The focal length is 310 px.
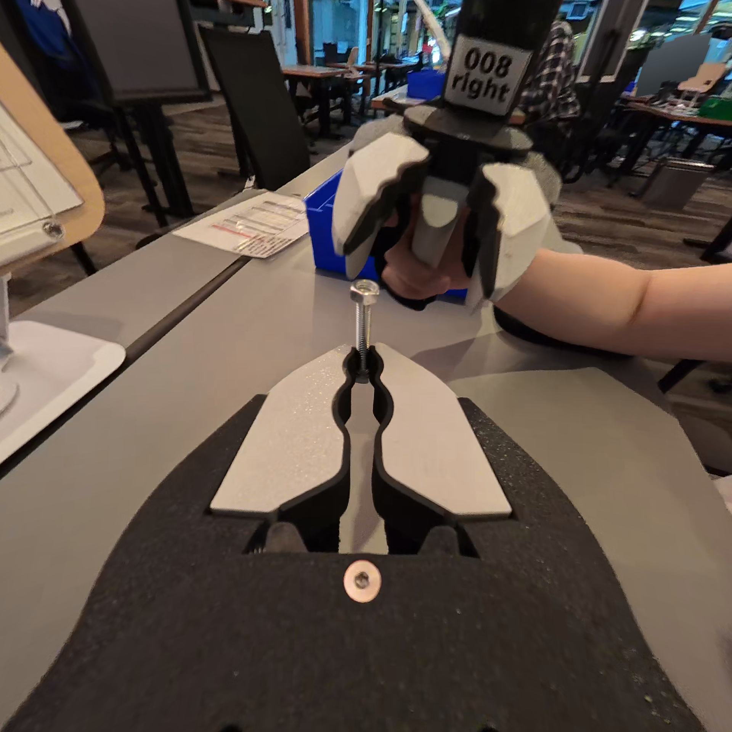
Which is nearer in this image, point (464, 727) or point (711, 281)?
point (464, 727)

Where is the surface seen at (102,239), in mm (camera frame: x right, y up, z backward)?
(-1707, 821, -1988)

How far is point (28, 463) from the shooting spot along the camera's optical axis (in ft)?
0.807

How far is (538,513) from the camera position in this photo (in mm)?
64

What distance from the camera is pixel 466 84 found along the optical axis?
0.174 m

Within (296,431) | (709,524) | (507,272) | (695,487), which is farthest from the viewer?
(695,487)

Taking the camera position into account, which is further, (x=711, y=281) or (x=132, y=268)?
(x=132, y=268)

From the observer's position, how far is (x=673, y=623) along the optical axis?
0.203m

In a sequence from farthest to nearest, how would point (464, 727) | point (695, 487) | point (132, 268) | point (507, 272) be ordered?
point (132, 268)
point (695, 487)
point (507, 272)
point (464, 727)

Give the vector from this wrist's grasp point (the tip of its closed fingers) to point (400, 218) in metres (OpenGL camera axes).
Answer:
(0.020, 0.075, -0.028)

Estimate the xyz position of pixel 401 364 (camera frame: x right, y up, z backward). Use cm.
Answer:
(1.3, 0.0, -11.2)

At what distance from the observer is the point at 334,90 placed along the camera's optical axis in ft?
14.475

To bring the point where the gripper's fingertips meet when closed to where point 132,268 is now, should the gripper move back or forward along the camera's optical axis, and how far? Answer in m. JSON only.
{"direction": "forward", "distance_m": 0.314}

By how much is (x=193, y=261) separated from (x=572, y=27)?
5202 millimetres

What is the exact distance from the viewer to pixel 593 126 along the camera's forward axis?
1887mm

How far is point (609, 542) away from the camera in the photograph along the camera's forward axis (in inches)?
9.31

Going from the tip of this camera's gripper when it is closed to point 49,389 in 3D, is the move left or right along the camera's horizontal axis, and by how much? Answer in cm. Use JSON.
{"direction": "left", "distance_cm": 29.9}

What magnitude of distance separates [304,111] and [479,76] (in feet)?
17.443

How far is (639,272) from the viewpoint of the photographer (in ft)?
1.101

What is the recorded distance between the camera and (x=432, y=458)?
7.6cm

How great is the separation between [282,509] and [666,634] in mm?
291

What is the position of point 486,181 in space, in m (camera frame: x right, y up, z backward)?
(0.054, 0.083, -0.138)

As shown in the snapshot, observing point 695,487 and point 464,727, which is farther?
point 695,487

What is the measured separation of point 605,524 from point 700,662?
8.1 cm

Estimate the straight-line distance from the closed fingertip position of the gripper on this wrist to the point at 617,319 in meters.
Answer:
0.335

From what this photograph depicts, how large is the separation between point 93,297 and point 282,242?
11.22 inches

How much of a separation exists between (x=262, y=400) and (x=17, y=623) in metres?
0.239
